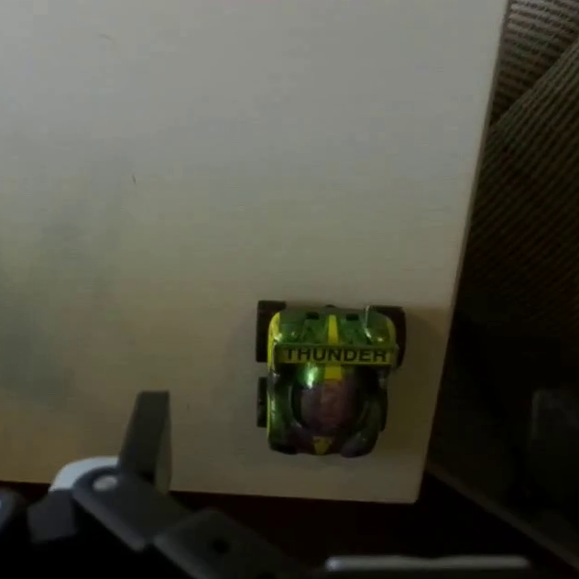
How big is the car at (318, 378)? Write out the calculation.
Actual size ≈ 5.4 cm
Endpoints: (263, 376), (387, 382)
Size in pixels = √((387 - 263)² + (382 - 376)²) = 124 px
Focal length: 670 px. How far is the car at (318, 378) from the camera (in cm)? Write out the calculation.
Depth = focal length · actual size / size in pixels = 670 · 5.4 / 124 = 29.2 cm
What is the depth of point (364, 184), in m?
0.29
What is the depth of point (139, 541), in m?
0.10
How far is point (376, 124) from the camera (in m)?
0.28
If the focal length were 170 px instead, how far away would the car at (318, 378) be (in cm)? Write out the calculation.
Depth = focal length · actual size / size in pixels = 170 · 5.4 / 124 = 7.4 cm
